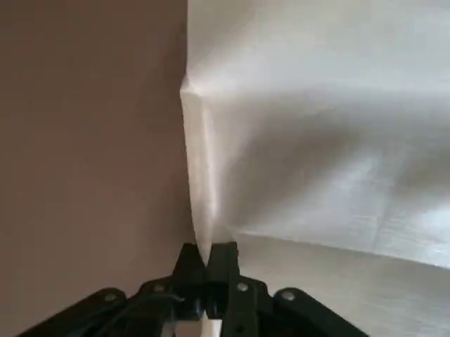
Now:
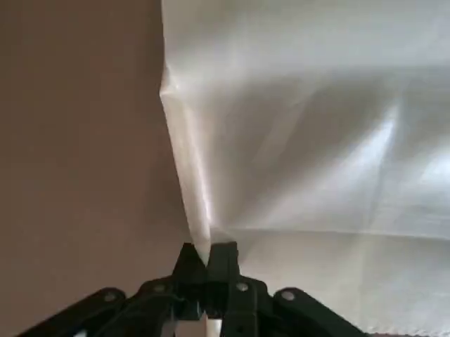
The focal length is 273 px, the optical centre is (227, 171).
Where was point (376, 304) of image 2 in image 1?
out of view
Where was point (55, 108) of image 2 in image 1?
[22, 139]
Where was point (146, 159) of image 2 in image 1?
[93, 201]
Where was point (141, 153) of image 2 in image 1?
[90, 195]
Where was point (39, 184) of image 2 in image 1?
out of view
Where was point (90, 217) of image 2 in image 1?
[29, 235]
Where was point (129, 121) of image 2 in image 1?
[85, 167]
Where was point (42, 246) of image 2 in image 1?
out of view
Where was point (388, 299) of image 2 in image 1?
out of view
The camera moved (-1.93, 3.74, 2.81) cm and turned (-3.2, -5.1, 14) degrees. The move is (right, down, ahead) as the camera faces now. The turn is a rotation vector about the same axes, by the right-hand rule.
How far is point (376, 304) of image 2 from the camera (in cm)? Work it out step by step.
Same point in image 1: out of view, so can't triangulate
Estimated depth ≈ 18.0 cm
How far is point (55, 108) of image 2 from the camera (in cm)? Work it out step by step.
Same point in image 1: (22, 139)
Lens distortion: small
Without the rotation = (22, 139) rotated by (3.2, 5.1, -14) degrees = (54, 171)
Disparity in y = 171 − 108 = 63 px
Pixels from centre = 171 − 171 = 0 px
Depth = (focal length × move down − pixels from centre × move ahead) ÷ disparity = (273 × 3.74 − 0 × 2.81) ÷ 63 = (1021.02 − 0) ÷ 63 = 1021.02 ÷ 63 = 16.2 cm
